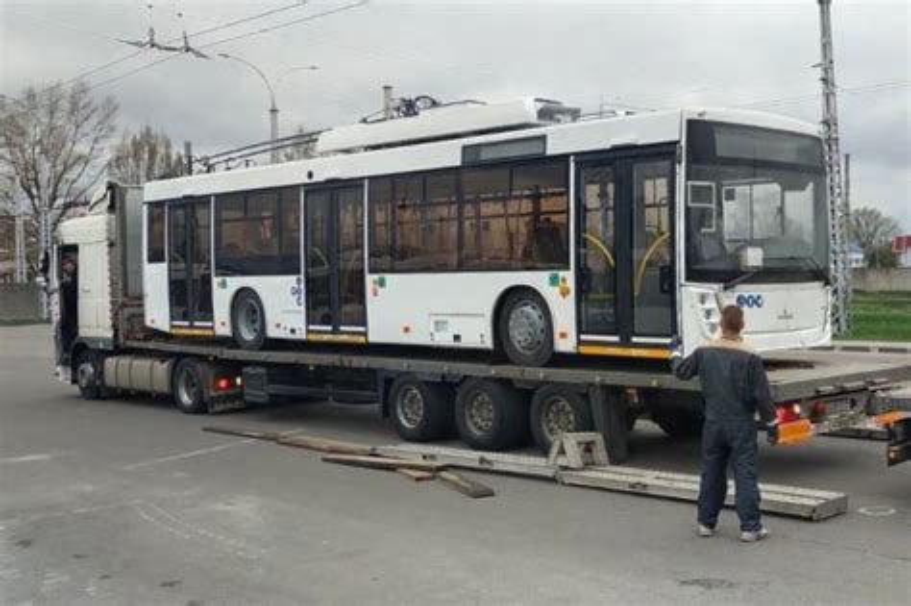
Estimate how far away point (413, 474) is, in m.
10.305
